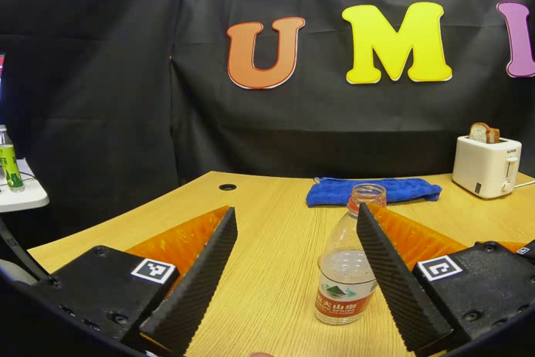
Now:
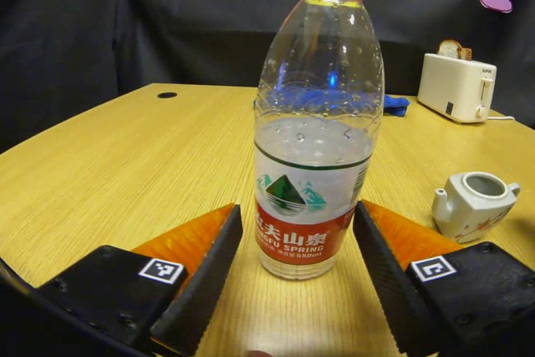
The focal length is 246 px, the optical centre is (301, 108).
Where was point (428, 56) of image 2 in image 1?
[460, 140]
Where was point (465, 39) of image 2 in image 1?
[494, 114]
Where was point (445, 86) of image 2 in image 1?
[475, 167]
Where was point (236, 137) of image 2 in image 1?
[295, 235]
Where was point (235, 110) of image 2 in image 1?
[292, 205]
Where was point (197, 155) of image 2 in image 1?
[265, 251]
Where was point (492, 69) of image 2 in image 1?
[517, 146]
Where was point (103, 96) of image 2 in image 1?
[161, 175]
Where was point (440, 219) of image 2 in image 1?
hidden
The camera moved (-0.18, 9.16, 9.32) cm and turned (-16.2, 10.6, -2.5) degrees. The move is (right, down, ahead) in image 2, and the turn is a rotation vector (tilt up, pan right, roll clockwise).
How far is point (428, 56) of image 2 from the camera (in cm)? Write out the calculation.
Same point in image 1: (460, 140)
Lens distortion: too large to triangulate
Depth by eye ≈ 57.0 cm
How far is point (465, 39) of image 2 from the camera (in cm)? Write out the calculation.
Same point in image 1: (494, 114)
Lens distortion: too large to triangulate
Depth by eye ≈ 61.5 cm
